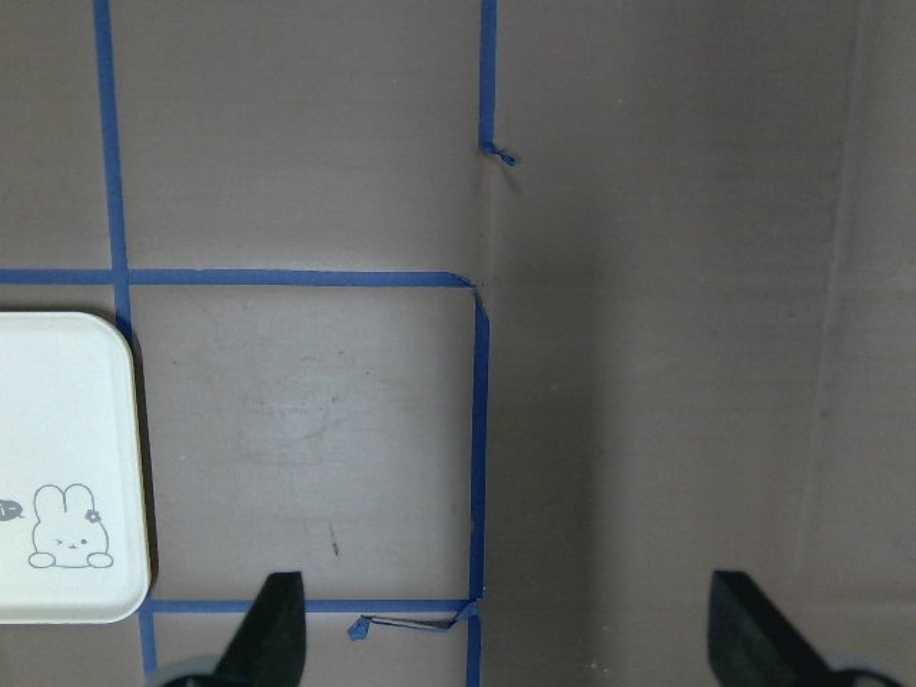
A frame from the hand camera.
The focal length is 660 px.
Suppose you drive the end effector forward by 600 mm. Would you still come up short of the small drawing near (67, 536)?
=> no
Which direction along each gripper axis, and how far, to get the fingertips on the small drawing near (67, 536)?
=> left: 293 mm, then down: 111 mm, then forward: 295 mm
